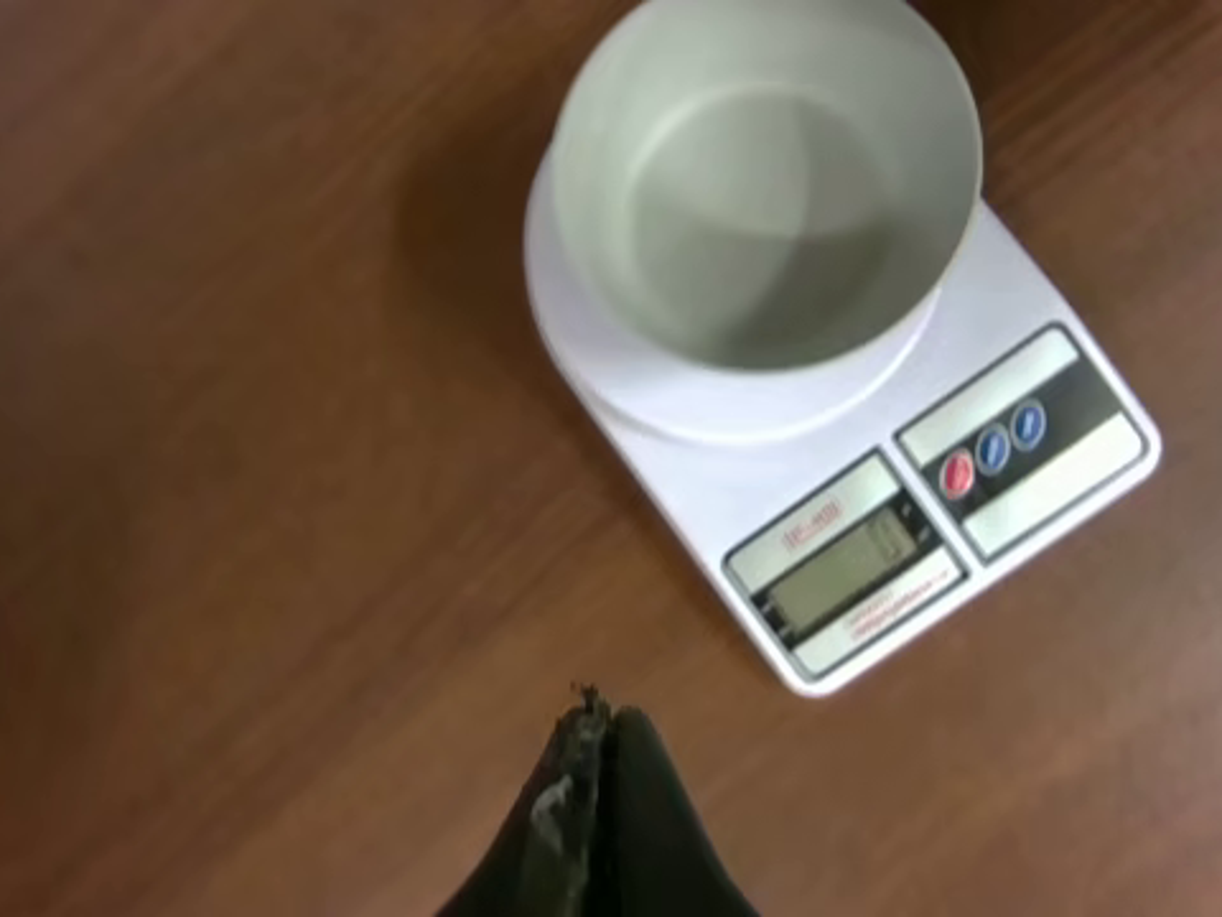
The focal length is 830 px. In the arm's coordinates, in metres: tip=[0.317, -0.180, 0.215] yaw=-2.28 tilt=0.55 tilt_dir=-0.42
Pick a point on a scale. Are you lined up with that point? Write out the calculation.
Scale: at (925, 485)
Spot straight below the gripper: (717, 596)
Offset right in the picture ~ 0.071 m
Offset up in the picture ~ 0.040 m
Picture right, in the arm's axes = (cos(yaw), sin(yaw)) = (cos(-2.28), sin(-2.28)) = (-0.651, -0.759)
Picture up, in the arm's axes = (-sin(yaw), cos(yaw)) = (0.759, -0.651)
Move = offset right * picture right + offset up * picture up = 0.071 * (-0.651, -0.759) + 0.040 * (0.759, -0.651) = (-0.016, -0.080) m
Goal = tip + move = (0.317, -0.180) + (-0.016, -0.080) = (0.301, -0.260) m
Distance to move = sqrt((-0.016)**2 + (-0.080)**2) = 0.082 m
Lined up (within 0.02 m)? 0.082 >= 0.02, so no
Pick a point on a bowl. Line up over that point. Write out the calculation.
Bowl: at (762, 177)
Spot straight below the gripper: (717, 596)
Offset right in the picture ~ 0.017 m
Offset up in the picture ~ 0.142 m
Picture right, in the arm's axes = (cos(yaw), sin(yaw)) = (cos(-2.28), sin(-2.28)) = (-0.651, -0.759)
Picture up, in the arm's axes = (-sin(yaw), cos(yaw)) = (0.759, -0.651)
Move = offset right * picture right + offset up * picture up = 0.017 * (-0.651, -0.759) + 0.142 * (0.759, -0.651) = (0.097, -0.105) m
Goal = tip + move = (0.317, -0.180) + (0.097, -0.105) = (0.414, -0.285) m
Distance to move = sqrt(0.097**2 + (-0.105)**2) = 0.143 m
Lined up to begin with (within 0.02 m)? 0.143 >= 0.02, so no
